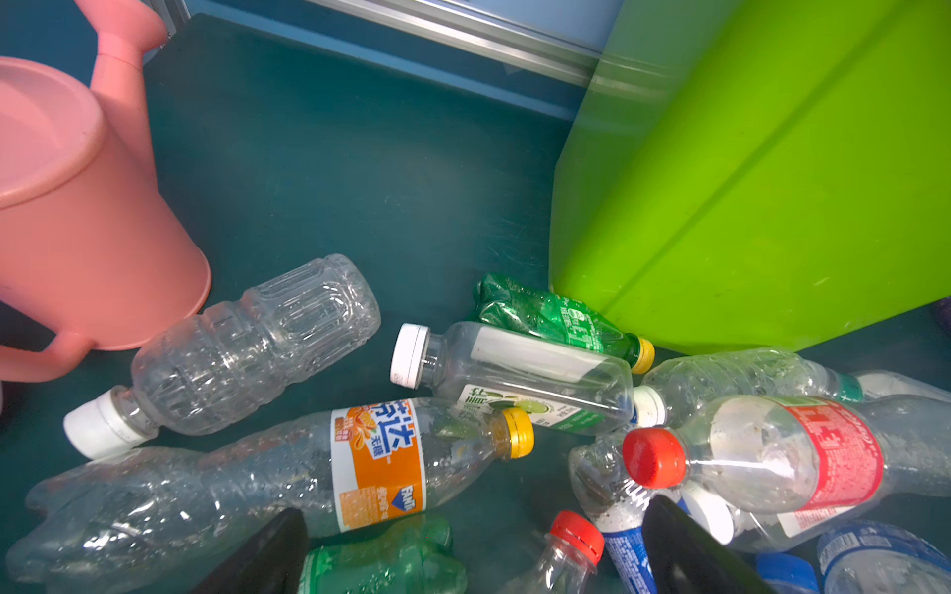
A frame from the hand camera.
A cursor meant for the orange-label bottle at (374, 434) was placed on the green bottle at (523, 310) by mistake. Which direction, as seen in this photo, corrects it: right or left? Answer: Left
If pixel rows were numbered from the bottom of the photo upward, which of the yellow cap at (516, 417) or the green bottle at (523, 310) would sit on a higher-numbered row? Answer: The green bottle
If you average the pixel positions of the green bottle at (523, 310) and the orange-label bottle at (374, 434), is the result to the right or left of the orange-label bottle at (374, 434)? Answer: Right
